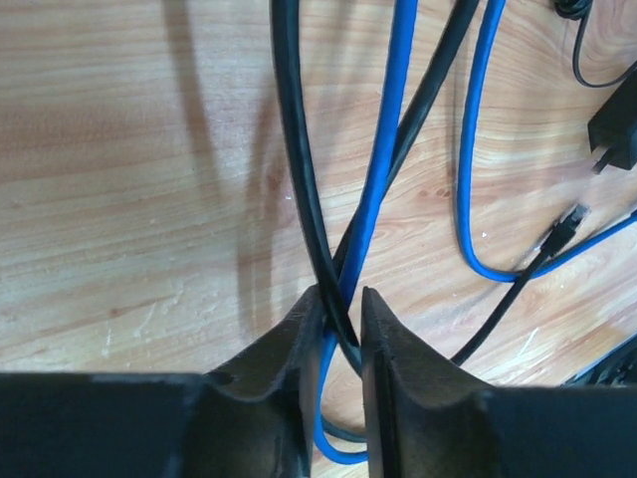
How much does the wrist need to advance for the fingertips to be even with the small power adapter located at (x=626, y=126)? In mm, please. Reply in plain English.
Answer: I'd say 127 mm.
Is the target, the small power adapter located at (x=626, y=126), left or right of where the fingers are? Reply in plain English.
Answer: I'd say right.
